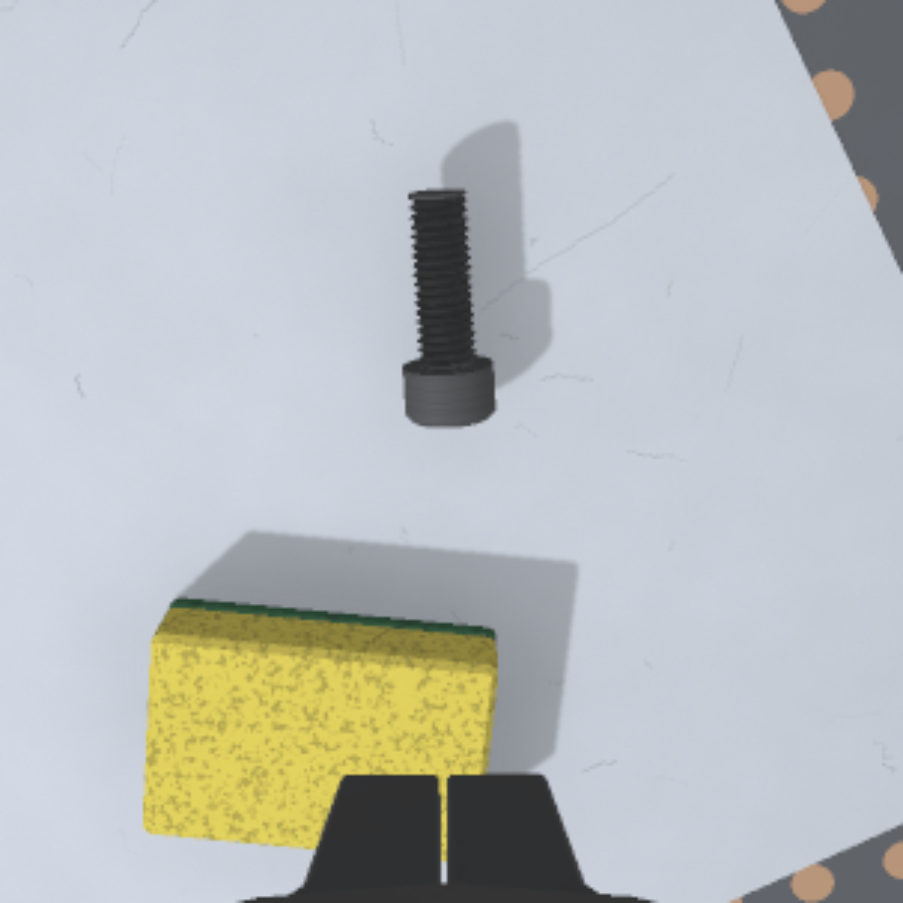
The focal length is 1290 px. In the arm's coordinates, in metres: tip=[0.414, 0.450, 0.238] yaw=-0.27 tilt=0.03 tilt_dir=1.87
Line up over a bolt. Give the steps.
Bolt: at (442, 320)
Spot straight below the gripper: (455, 338)
Error right in the image ≈ -0.004 m
Error up in the image ≈ 0.005 m
Image right, in the arm's axes = (cos(yaw), sin(yaw)) = (cos(-0.27), sin(-0.27)) = (0.964, -0.267)
Image up, in the arm's axes = (-sin(yaw), cos(yaw)) = (0.267, 0.964)
Move = error right * image right + error up * image up = -0.004 * (0.964, -0.267) + 0.005 * (0.267, 0.964) = (-0.003, 0.006) m
Target = tip + move = (0.414, 0.450) + (-0.003, 0.006) = (0.411, 0.456) m
Length of the move = sqrt((-0.003)^2 + 0.006^2) = 0.007 m
Lined up before the move (within 0.02 m)? 0.007 < 0.02, so yes
